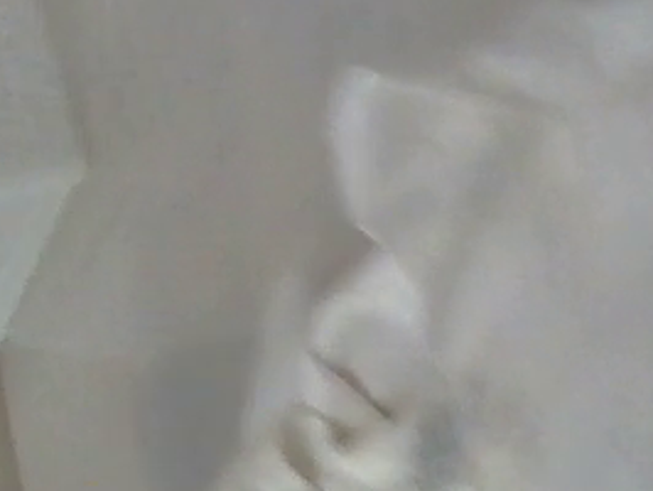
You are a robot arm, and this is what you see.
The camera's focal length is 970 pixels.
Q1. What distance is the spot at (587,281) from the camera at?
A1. 20.1 cm

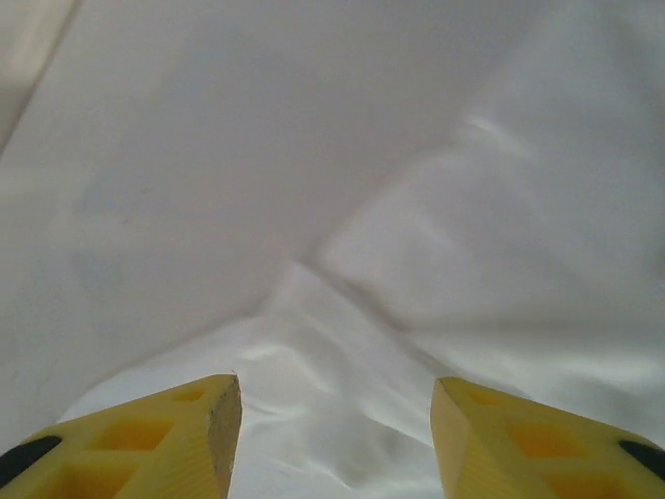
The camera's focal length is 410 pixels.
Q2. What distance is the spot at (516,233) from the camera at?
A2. 17.6 cm

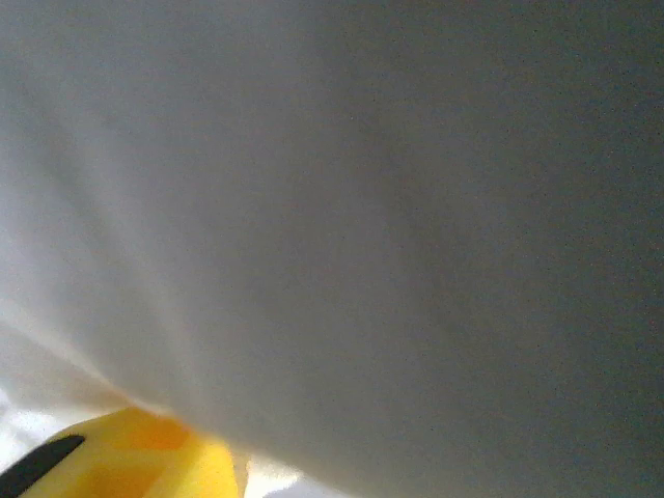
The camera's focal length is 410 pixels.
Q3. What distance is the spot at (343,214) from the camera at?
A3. 7.2 cm

